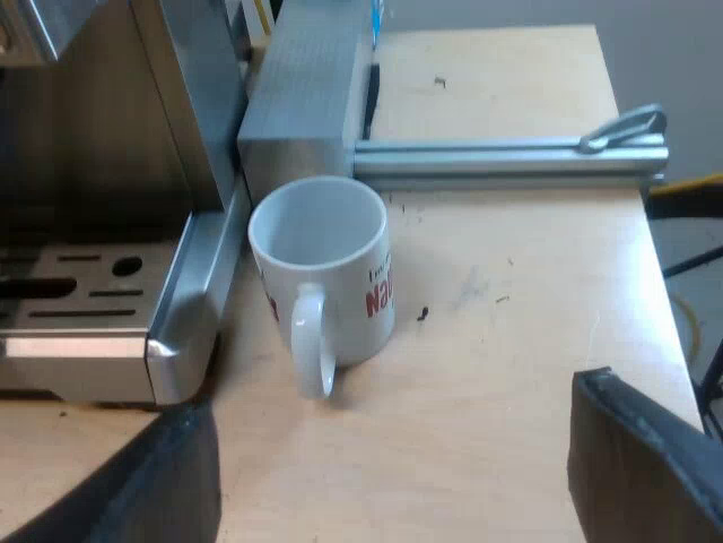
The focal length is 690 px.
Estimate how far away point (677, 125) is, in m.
1.358
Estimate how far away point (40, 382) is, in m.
0.417
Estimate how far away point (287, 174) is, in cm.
50.7
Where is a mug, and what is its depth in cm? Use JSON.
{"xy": [345, 296], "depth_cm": 39.4}
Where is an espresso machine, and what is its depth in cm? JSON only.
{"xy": [107, 129], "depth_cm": 43.7}
